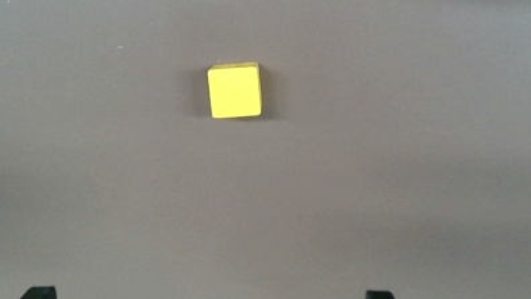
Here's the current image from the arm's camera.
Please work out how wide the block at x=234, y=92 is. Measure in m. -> 0.05 meters
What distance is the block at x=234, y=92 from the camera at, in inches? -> 21 inches
